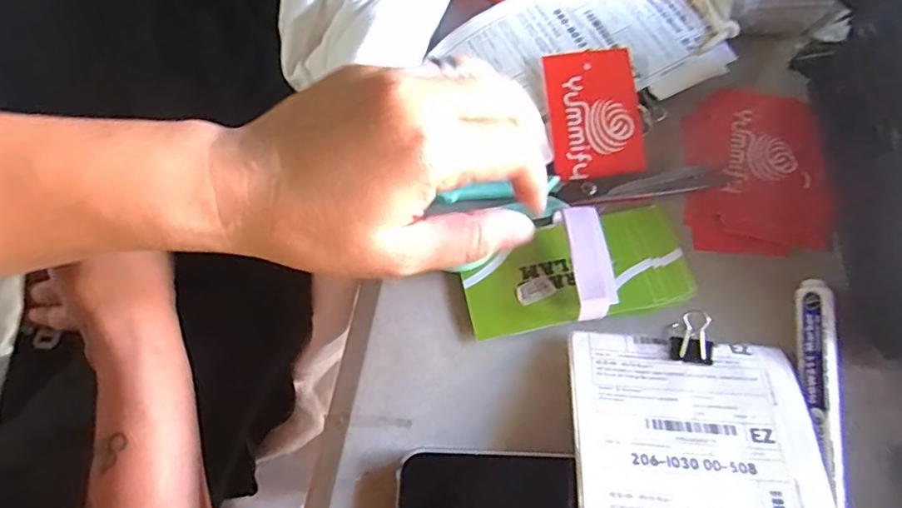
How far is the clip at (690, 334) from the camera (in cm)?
26.3
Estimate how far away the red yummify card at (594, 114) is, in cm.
31.1
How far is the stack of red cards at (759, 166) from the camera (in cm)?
31.0
